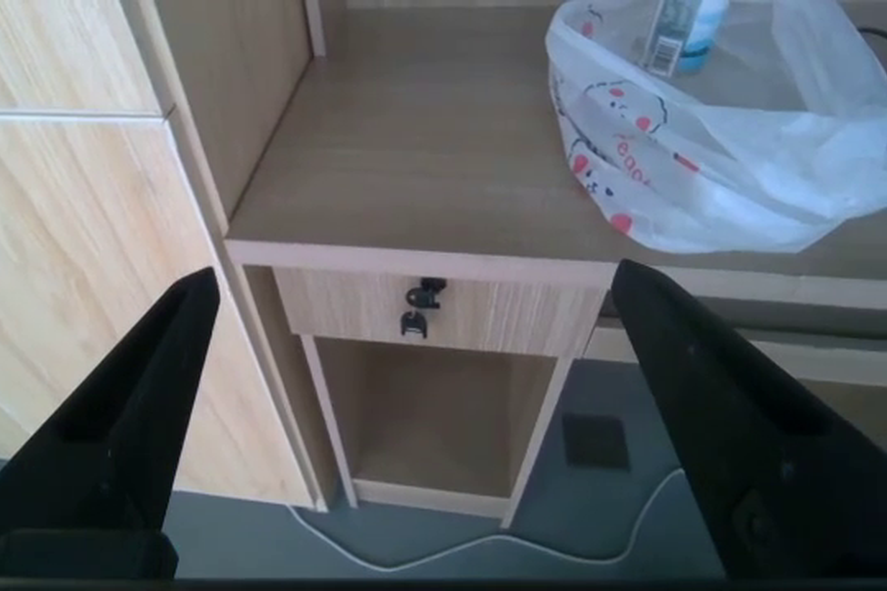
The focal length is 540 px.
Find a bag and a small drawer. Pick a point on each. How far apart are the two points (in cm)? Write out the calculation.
Bag: at (730, 156), depth ~ 34.4 cm
Small drawer: at (529, 319), depth ~ 49.4 cm
Gap in the image plane ~ 13.7 cm
Depth gap = 49.4 - 34.4 = 15.0 cm
Straight-line distance = sqrt(gap in the image plane**2 + depth gap**2) = sqrt(13.7**2 + 15.0**2) = 20.3 cm
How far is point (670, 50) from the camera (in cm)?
48.2
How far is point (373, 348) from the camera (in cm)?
100.9
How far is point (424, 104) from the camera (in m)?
0.566
